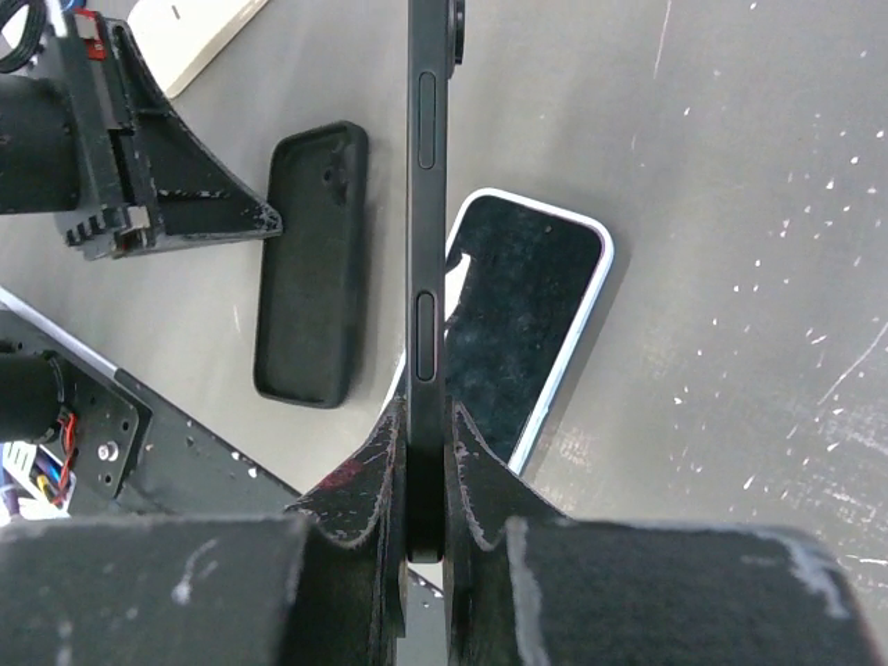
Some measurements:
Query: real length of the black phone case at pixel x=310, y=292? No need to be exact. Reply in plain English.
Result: Around 158 mm, longest side.
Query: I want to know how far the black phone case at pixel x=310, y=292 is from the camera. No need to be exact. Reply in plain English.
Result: It's roughly 311 mm from the lens.
